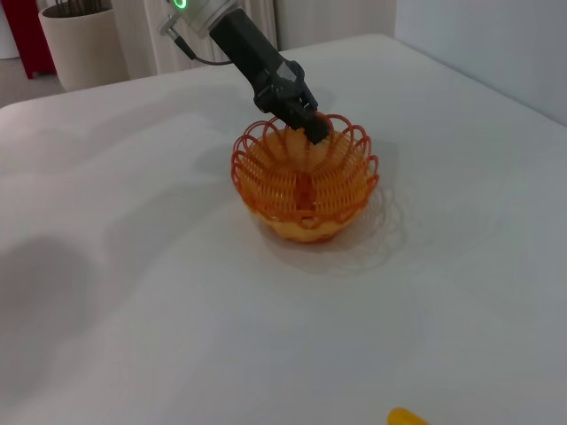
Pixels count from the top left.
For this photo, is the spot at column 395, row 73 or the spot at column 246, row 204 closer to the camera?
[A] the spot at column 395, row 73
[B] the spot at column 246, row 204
[B] the spot at column 246, row 204

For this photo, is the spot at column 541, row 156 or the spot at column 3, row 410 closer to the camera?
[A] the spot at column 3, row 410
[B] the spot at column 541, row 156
[A] the spot at column 3, row 410

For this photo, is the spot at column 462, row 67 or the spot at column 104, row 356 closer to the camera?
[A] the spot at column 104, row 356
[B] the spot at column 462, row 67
[A] the spot at column 104, row 356

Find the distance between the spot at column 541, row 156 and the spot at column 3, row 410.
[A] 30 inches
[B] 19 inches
[B] 19 inches

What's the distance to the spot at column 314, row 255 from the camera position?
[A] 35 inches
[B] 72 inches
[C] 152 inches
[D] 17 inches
[D] 17 inches

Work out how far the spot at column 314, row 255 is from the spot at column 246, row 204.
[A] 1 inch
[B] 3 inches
[B] 3 inches

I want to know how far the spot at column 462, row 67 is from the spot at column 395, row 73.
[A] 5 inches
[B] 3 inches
[B] 3 inches

